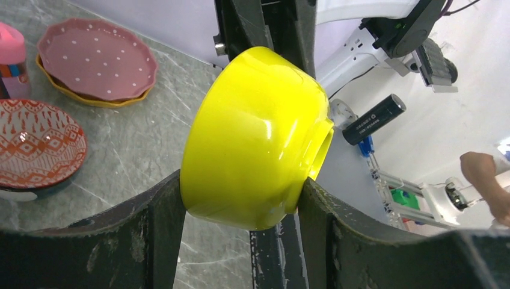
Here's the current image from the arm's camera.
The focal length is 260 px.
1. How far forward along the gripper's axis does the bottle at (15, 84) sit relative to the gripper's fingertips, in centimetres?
21.1
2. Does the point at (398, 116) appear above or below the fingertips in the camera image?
above
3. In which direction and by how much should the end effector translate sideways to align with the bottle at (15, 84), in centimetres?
left 33.2
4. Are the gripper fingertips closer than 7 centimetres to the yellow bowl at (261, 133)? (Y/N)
Y
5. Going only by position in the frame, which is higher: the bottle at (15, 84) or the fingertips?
the bottle at (15, 84)
